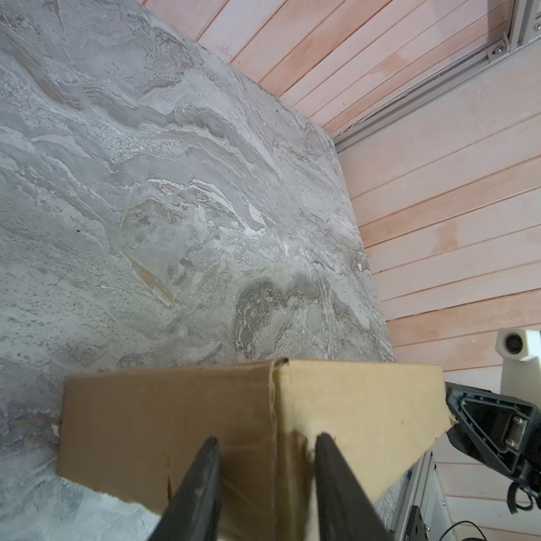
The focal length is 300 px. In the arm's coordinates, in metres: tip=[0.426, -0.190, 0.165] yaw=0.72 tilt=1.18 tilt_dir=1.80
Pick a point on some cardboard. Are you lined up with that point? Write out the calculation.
Cardboard: at (149, 453)
Spot straight below the gripper: (265, 454)
Gap right in the image ≈ -0.002 m
Gap up in the image ≈ 0.001 m
Image right, in the arm's axes = (cos(yaw), sin(yaw)) = (cos(0.72), sin(0.72)) = (0.752, 0.659)
Image up, in the arm's axes = (-sin(yaw), cos(yaw)) = (-0.659, 0.752)
Move = gap right × image right + gap up × image up = -0.002 × (0.752, 0.659) + 0.001 × (-0.659, 0.752) = (-0.002, -0.001) m
Target = tip + move = (0.426, -0.190) + (-0.002, -0.001) = (0.424, -0.191) m
Distance to move = √((-0.002)² + (-0.001)²) = 0.002 m
Lined up (within 0.02 m)? 0.002 < 0.02, so yes
